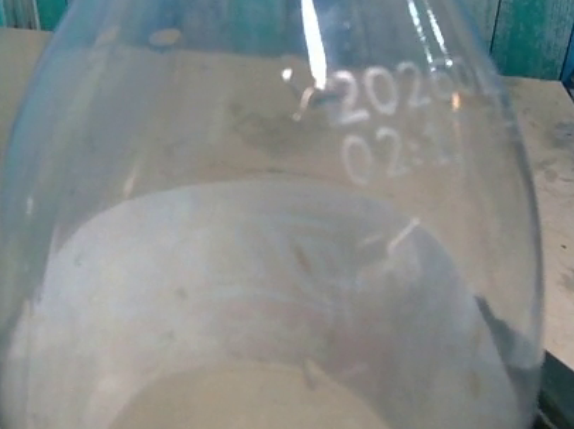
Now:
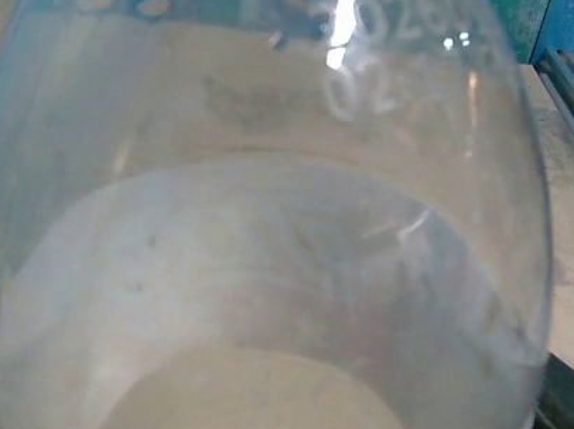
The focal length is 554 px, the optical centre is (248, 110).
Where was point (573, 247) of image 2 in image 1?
out of view
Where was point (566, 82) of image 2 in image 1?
out of view
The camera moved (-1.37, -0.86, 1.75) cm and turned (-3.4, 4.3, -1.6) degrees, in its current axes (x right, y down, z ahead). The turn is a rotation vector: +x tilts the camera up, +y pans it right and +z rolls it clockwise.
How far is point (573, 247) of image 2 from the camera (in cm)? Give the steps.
Match in image 1: out of view, so can't triangulate
Depth by eye ≈ 32.5 cm
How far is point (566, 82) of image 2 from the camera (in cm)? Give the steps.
Match in image 1: out of view, so can't triangulate
Depth by eye ≈ 55.4 cm
